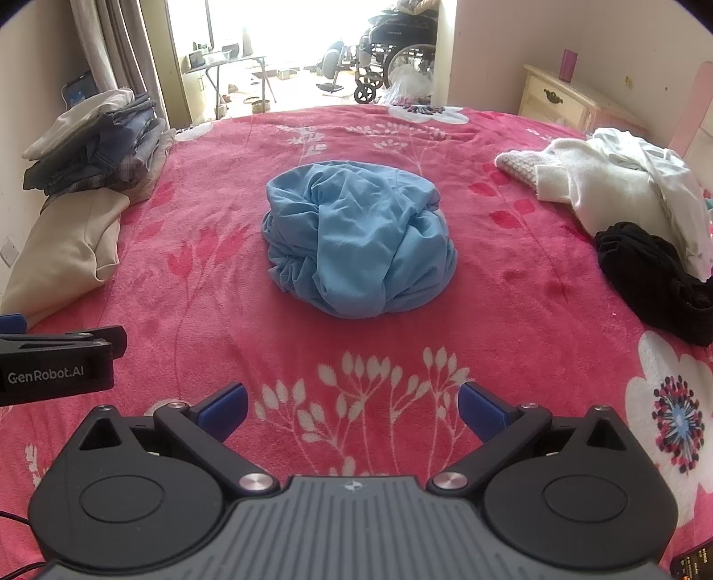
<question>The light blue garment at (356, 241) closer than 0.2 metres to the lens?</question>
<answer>No.</answer>
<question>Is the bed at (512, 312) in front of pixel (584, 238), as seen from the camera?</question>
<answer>Yes.</answer>
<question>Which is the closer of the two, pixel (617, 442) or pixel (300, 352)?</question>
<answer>pixel (617, 442)</answer>
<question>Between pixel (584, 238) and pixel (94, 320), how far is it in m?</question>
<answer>0.710</answer>
